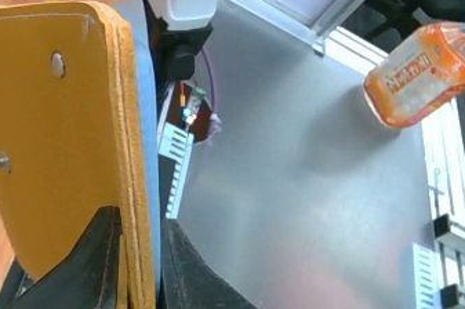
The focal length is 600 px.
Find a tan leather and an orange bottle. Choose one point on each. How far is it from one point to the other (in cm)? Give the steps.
Tan leather: at (51, 135), depth ≈ 15.1 cm
Orange bottle: at (424, 72), depth ≈ 81.6 cm
Gap in the image plane ≈ 41.8 cm
Depth gap = 81.6 − 15.1 = 66.5 cm
Straight-line distance = √(gap in the image plane² + depth gap²) = √(41.8² + 66.5²) = 78.5 cm
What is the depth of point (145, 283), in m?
0.105
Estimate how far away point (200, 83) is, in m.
0.774
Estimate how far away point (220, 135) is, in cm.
73.8
